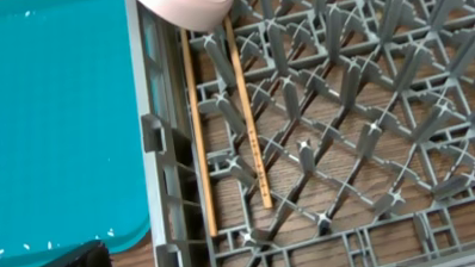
Do you have the chopsticks in sight? -> Yes.
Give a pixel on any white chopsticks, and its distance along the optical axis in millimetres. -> Can't see any white chopsticks.
